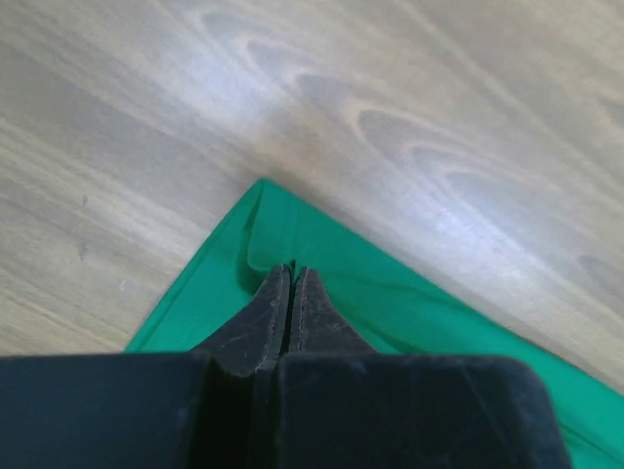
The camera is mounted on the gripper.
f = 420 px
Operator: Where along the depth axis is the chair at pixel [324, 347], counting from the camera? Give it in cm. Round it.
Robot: I can't see the chair here.
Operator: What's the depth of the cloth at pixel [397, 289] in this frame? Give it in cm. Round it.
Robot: 23 cm
